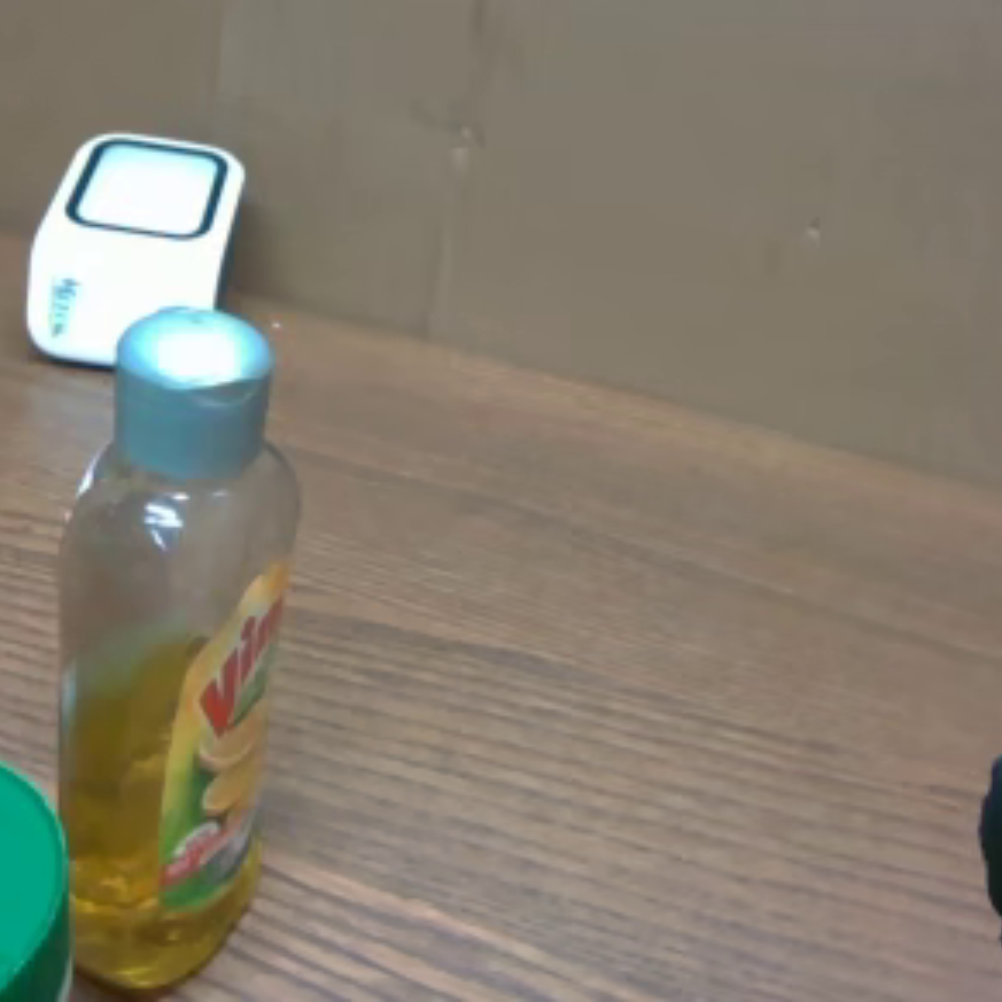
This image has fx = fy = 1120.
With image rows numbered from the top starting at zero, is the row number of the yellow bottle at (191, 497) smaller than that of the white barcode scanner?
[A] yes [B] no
B
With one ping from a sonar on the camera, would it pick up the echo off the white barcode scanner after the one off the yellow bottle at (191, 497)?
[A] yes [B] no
A
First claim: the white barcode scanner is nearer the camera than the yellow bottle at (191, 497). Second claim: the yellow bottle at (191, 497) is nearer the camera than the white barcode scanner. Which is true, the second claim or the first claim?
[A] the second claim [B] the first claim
A
